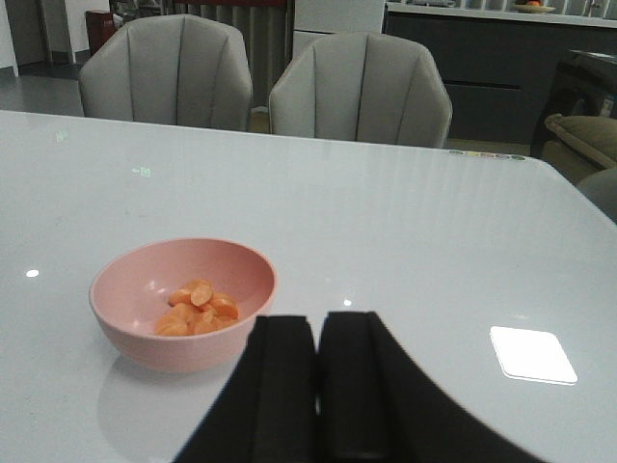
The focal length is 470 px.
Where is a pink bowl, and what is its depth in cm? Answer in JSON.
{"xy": [131, 289], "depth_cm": 39.0}
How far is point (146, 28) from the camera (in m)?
1.36
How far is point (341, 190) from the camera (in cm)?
69.8
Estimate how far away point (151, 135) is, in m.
0.87
